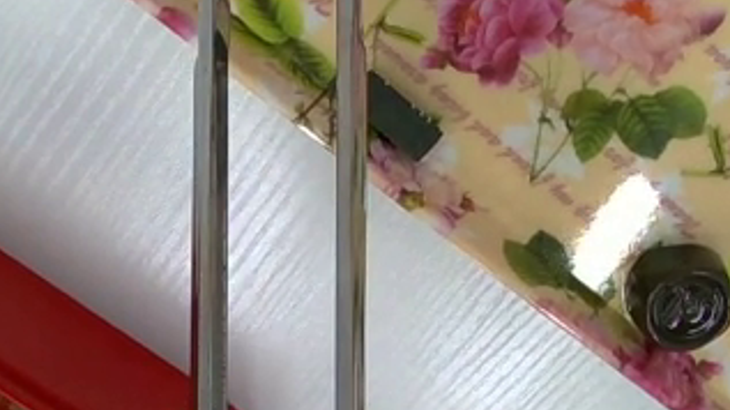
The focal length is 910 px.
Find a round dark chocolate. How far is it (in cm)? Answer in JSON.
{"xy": [675, 293], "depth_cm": 23.9}
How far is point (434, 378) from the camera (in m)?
0.273
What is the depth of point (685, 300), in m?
0.239
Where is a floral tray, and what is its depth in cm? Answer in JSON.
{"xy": [717, 12], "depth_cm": 22.5}
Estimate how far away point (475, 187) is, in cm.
24.8
